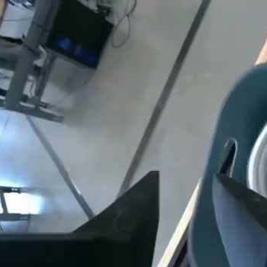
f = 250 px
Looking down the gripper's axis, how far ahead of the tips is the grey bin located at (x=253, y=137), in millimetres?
65 mm
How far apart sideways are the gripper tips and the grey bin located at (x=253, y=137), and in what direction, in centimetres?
5.1 cm to the right
